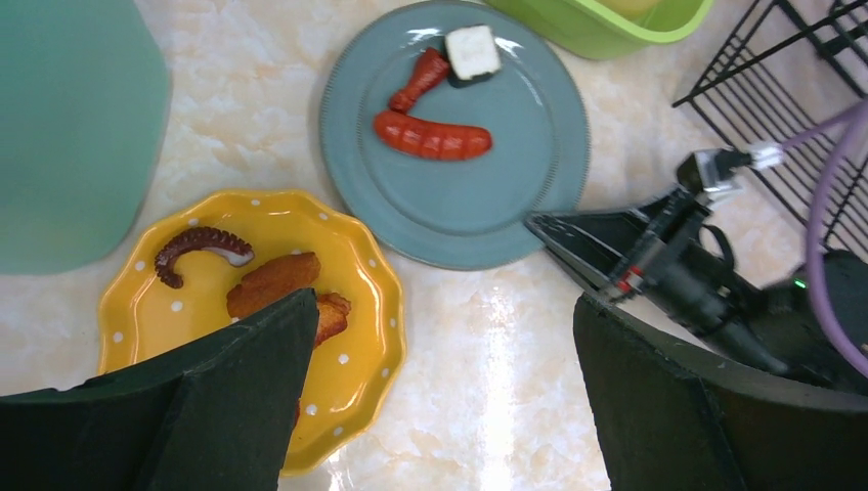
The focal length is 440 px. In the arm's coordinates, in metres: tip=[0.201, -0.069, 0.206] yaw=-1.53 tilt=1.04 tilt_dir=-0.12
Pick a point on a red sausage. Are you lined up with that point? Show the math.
Red sausage: at (417, 137)
Spot straight below the gripper: (376, 306)
Gap right in the image ≈ 0.025 m
Gap up in the image ≈ 0.126 m
Image right, in the arm's axes = (cos(yaw), sin(yaw)) = (cos(-1.53), sin(-1.53)) = (0.041, -0.999)
Image up, in the arm's axes = (-sin(yaw), cos(yaw)) = (0.999, 0.041)
Move = gap right × image right + gap up × image up = 0.025 × (0.041, -0.999) + 0.126 × (0.999, 0.041) = (0.127, -0.020) m
Target = tip + move = (0.201, -0.069) + (0.127, -0.020) = (0.328, -0.089) m
Length of the move = √(0.127² + (-0.020)²) = 0.129 m
Lined up (within 0.02 m)? 0.129 ≥ 0.02, so no
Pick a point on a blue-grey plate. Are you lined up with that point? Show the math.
Blue-grey plate: at (444, 210)
Spot straight below the gripper: (376, 306)
Gap right in the image ≈ 0.053 m
Gap up in the image ≈ 0.077 m
Image right, in the arm's axes = (cos(yaw), sin(yaw)) = (cos(-1.53), sin(-1.53)) = (0.041, -0.999)
Image up, in the arm's axes = (-sin(yaw), cos(yaw)) = (0.999, 0.041)
Move = gap right × image right + gap up × image up = 0.053 × (0.041, -0.999) + 0.077 × (0.999, 0.041) = (0.079, -0.050) m
Target = tip + move = (0.201, -0.069) + (0.079, -0.050) = (0.280, -0.119) m
Length of the move = √(0.079² + (-0.050)²) = 0.093 m
Lined up (within 0.02 m)? 0.093 ≥ 0.02, so no
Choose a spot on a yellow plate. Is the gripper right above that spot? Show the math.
Yellow plate: at (155, 317)
Spot straight below the gripper: (376, 306)
Gap right in the image ≈ -0.146 m
Gap up in the image ≈ -0.009 m
Image right, in the arm's axes = (cos(yaw), sin(yaw)) = (cos(-1.53), sin(-1.53)) = (0.041, -0.999)
Image up, in the arm's axes = (-sin(yaw), cos(yaw)) = (0.999, 0.041)
Move = gap right × image right + gap up × image up = -0.146 × (0.041, -0.999) + (-0.009) × (0.999, 0.041) = (-0.015, 0.145) m
Target = tip + move = (0.201, -0.069) + (-0.015, 0.145) = (0.186, 0.076) m
Length of the move = √((-0.015)² + 0.145²) = 0.146 m
Lined up (within 0.02 m)? 0.146 ≥ 0.02, so no
